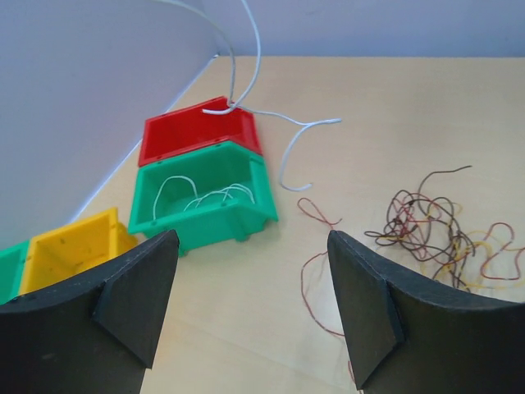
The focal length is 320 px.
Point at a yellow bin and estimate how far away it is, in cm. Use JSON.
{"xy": [61, 254], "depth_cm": 43.9}
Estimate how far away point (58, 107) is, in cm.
49.7
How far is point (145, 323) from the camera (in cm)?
11.0
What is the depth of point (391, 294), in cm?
7.8
